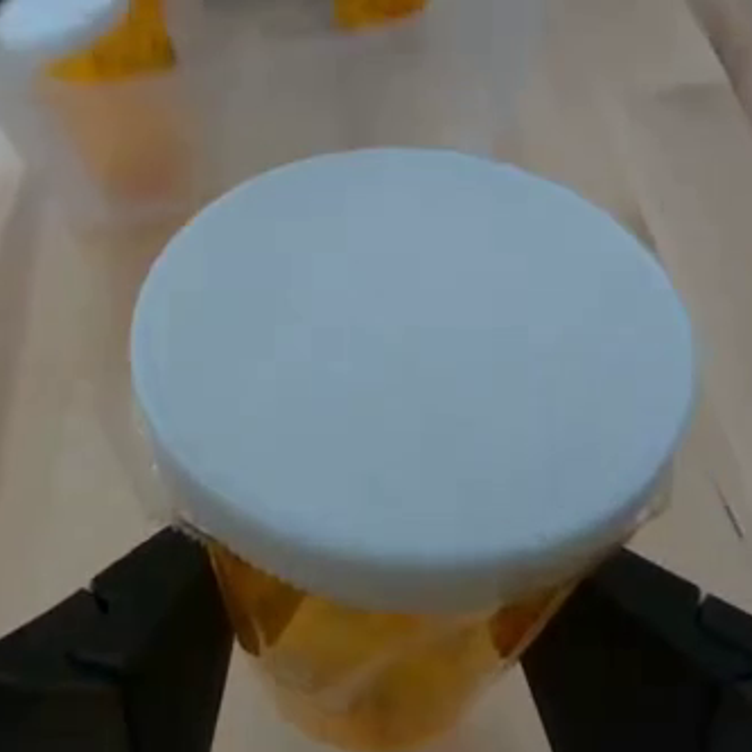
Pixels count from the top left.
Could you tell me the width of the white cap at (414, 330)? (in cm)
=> 4.7 centimetres
